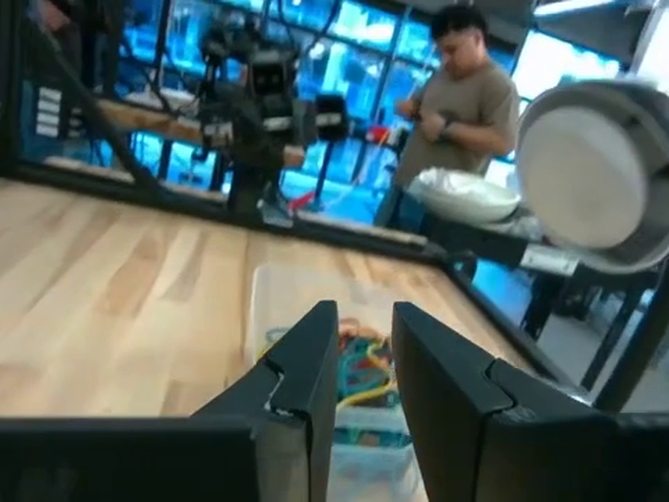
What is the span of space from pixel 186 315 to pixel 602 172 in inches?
14.89

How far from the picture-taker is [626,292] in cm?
151.5

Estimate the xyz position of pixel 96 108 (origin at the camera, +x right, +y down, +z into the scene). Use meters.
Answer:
(-0.352, -0.212, 0.666)

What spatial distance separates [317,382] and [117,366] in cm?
34.5

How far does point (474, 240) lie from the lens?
54.08 inches

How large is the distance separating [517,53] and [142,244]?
15.740 ft

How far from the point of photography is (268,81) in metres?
0.571

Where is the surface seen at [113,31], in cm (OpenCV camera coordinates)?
(-97.1, -96.5, 197.0)

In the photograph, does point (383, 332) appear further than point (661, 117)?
Yes

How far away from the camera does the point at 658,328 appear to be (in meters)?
0.355

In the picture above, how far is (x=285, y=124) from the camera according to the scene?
0.572m

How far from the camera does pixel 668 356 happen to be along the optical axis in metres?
3.186

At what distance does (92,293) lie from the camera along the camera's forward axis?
0.444 metres

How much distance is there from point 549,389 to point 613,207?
0.248 meters

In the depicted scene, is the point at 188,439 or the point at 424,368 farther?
the point at 424,368

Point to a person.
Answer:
(460, 98)

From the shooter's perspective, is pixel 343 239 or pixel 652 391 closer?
pixel 343 239

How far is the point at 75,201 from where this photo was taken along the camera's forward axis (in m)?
0.666
